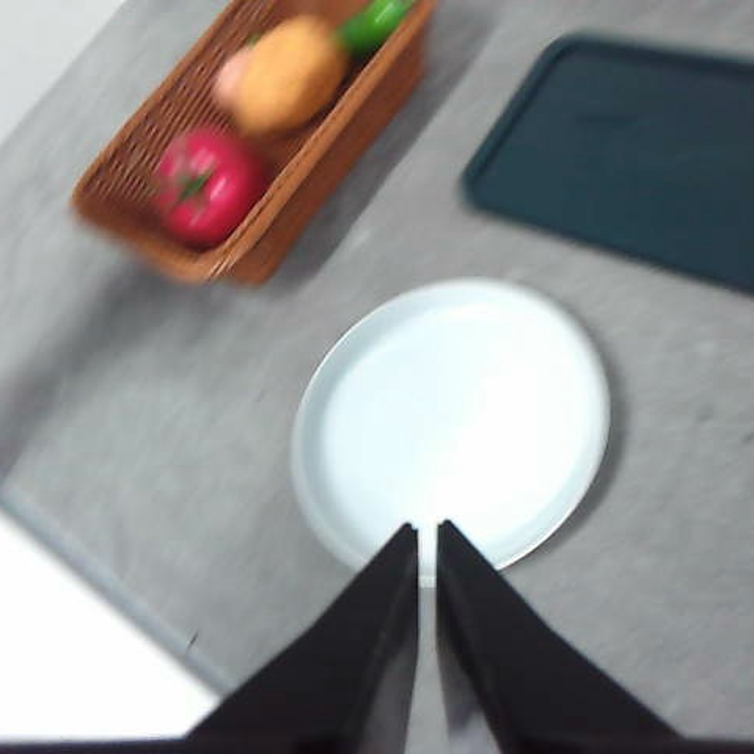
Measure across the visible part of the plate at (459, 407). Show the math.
Actual span ≈ 18.7 cm
Edges: (293, 465), (607, 394)
Span in pixels = sqrt((607 - 293)^2 + (465 - 394)^2) = 322 px
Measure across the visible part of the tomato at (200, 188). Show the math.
Actual span ≈ 8.5 cm
Edges: (168, 228), (240, 139)
Span in pixels = sqrt((240 - 168)^2 + (228 - 139)^2) = 114 px
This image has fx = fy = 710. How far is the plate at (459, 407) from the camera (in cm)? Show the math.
Depth = focal length * actual span / span in pixels = 710 * 18.7 / 322 = 41.2 cm
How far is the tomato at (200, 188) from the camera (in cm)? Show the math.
Depth = focal length * actual span / span in pixels = 710 * 8.5 / 114 = 52.9 cm
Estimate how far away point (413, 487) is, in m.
0.406
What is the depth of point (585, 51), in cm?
51.6
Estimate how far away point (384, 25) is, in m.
0.527
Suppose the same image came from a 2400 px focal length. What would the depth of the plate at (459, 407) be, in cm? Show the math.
Depth = focal length * actual span / span in pixels = 2400 * 18.7 / 322 = 139.4 cm
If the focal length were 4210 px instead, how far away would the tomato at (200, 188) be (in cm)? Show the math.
Depth = focal length * actual span / span in pixels = 4210 * 8.5 / 114 = 313.9 cm
